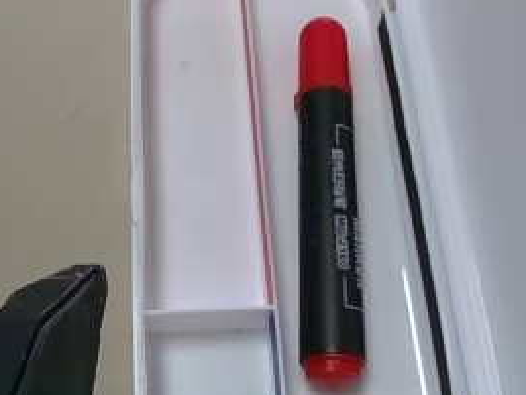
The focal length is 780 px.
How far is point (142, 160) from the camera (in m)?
0.25
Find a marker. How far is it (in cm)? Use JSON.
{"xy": [332, 319], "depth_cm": 21.2}
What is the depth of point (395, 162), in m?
0.26
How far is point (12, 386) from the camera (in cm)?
9.1
